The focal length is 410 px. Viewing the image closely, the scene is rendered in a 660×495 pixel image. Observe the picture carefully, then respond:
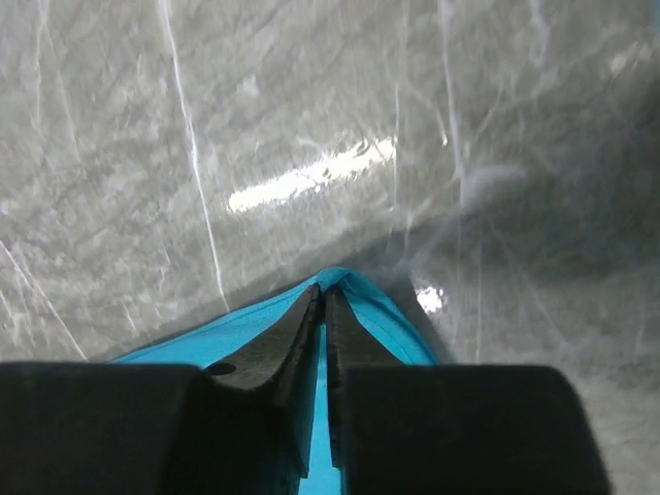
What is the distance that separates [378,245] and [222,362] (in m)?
0.098

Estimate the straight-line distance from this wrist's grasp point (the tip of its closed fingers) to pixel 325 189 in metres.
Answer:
0.045

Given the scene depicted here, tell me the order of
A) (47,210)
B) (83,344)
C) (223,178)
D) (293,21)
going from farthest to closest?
1. (83,344)
2. (47,210)
3. (223,178)
4. (293,21)

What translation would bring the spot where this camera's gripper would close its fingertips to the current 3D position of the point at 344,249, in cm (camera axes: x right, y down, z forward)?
(0.8, -1.7, 2.3)

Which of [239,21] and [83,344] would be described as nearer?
[239,21]

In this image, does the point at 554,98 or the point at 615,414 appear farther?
the point at 615,414

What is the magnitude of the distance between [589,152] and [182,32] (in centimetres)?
16.2

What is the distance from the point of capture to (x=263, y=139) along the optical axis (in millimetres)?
170

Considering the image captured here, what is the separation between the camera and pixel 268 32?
0.155 meters

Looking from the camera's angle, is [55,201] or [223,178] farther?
[55,201]

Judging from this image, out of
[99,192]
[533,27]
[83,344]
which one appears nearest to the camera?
[533,27]

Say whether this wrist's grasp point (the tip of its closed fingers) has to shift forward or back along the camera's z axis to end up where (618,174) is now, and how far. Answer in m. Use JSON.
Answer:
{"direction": "back", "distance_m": 0.021}

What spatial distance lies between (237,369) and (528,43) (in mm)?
128

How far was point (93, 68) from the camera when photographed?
0.190 meters

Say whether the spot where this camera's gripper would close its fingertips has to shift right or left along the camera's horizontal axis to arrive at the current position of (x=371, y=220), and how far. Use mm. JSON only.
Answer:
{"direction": "right", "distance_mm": 19}

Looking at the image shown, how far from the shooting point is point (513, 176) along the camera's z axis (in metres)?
0.140

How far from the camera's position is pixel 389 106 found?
0.148m

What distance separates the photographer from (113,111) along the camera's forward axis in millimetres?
194

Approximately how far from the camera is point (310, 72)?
0.154m

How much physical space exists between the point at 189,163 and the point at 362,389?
178 mm

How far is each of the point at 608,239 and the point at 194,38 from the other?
176mm

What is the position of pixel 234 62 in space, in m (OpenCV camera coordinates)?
(-0.042, -0.074, 0.164)

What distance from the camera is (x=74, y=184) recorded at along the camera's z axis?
22.0cm

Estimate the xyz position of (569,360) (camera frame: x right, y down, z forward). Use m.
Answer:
(0.088, 0.044, 0.153)

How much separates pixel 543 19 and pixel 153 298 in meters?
0.220

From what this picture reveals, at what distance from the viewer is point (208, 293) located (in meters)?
0.210

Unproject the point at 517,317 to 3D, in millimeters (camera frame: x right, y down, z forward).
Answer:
(69, 28, 155)
